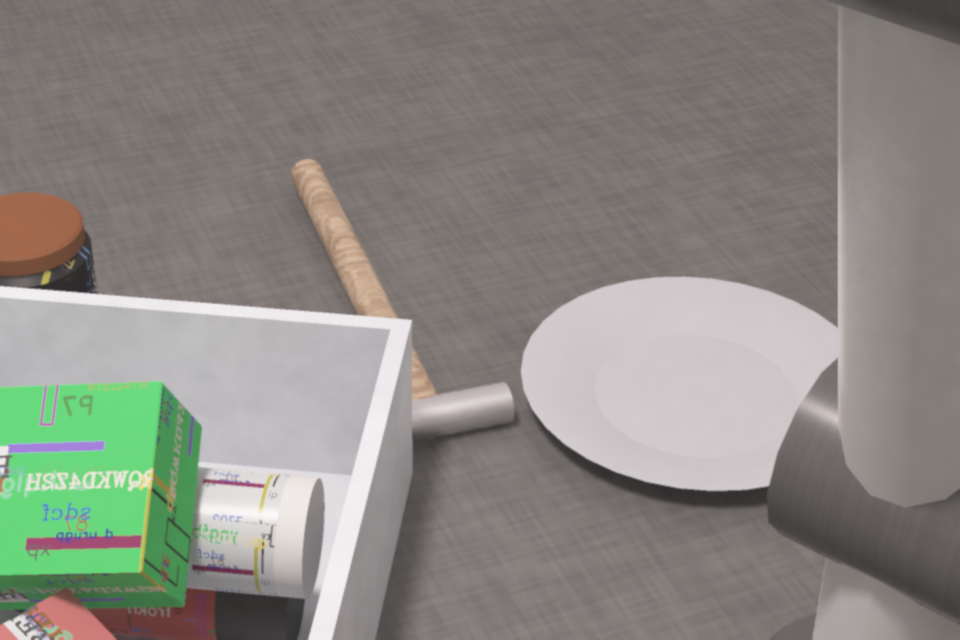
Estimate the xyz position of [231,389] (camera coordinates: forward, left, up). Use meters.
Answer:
(1.158, 0.154, -0.043)

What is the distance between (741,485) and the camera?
3.812 feet

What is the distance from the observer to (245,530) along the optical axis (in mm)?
975

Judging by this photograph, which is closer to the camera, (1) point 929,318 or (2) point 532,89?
(1) point 929,318

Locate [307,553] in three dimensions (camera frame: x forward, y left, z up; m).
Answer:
(0.988, 0.091, -0.124)

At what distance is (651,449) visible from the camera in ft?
3.971

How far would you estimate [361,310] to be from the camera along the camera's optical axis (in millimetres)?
1308

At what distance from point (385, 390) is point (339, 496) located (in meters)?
0.128

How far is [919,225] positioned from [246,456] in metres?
0.568

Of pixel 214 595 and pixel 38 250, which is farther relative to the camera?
pixel 38 250

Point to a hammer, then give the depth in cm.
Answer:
(376, 302), 130.5 cm

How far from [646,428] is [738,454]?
0.063 meters

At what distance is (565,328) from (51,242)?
0.356 m

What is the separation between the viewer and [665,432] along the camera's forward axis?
1.227 m

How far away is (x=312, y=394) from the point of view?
115.3cm

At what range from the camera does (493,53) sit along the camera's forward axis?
166.9 centimetres

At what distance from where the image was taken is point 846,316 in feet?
2.666

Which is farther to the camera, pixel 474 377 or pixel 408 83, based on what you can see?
pixel 408 83
